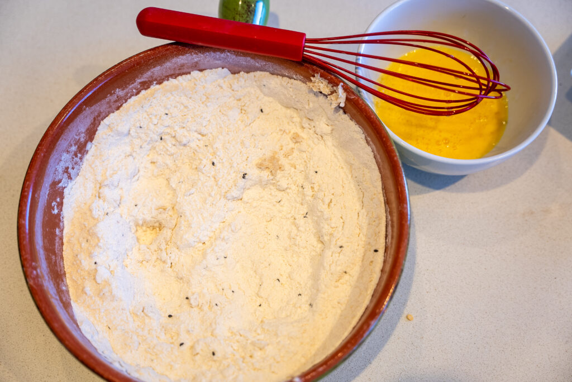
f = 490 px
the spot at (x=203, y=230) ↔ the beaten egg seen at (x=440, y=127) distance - 201 millimeters.
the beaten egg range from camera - 388 millimeters.
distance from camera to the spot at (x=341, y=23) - 448 millimeters.
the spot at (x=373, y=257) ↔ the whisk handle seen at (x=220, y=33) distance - 186 millimeters.
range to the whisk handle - 339 millimeters.
